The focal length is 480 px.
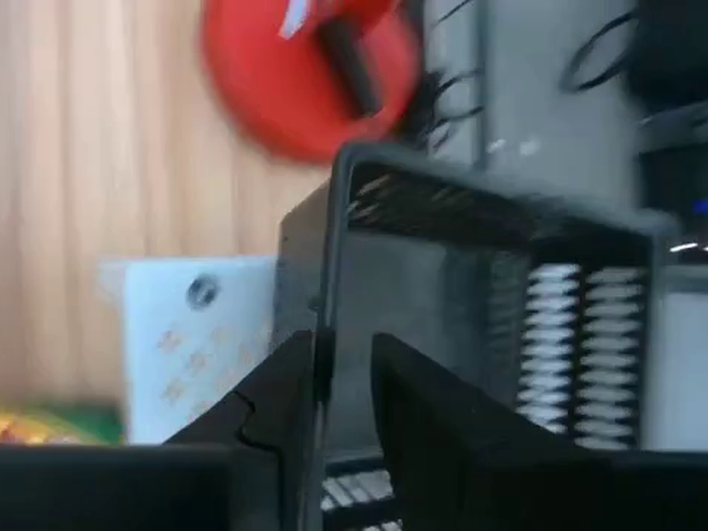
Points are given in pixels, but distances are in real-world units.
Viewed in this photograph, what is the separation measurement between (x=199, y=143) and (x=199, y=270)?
161mm

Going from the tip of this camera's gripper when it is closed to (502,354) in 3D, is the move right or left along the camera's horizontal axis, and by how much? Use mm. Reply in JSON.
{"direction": "right", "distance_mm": 66}

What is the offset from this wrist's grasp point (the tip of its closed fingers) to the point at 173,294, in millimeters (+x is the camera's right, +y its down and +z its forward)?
(-54, -10, 32)

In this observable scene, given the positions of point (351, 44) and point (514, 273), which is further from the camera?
point (351, 44)

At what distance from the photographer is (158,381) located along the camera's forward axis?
0.455 ft

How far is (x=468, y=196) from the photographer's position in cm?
14.9

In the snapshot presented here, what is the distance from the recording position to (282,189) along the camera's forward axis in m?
0.31

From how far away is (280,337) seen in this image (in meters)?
0.15

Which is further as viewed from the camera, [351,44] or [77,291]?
[351,44]

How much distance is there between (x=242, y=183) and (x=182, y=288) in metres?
0.17

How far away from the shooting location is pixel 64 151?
0.24 m

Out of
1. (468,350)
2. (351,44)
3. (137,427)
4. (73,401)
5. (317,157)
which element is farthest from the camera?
(317,157)

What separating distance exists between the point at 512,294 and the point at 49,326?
0.763 ft

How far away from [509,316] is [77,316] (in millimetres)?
220

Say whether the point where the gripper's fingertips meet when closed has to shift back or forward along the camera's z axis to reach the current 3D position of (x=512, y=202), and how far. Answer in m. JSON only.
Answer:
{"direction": "forward", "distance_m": 0.047}

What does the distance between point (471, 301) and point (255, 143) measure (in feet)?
0.56

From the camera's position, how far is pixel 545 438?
0.07 m

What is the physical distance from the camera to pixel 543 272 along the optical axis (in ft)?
0.72

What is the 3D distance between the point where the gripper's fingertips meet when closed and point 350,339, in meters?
0.07

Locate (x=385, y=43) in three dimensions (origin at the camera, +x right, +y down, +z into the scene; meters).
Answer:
(0.020, -0.147, 0.321)

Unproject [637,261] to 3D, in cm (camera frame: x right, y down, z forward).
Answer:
(10.8, -0.1, 19.5)

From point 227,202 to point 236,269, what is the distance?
14.9 centimetres

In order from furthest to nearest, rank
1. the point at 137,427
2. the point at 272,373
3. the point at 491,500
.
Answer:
the point at 137,427 > the point at 272,373 > the point at 491,500

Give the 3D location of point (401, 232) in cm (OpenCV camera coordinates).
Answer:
(1.7, -1.2, 18.3)

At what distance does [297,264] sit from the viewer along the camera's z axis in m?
0.14

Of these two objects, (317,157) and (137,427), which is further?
(317,157)

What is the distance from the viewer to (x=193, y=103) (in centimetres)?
27.8
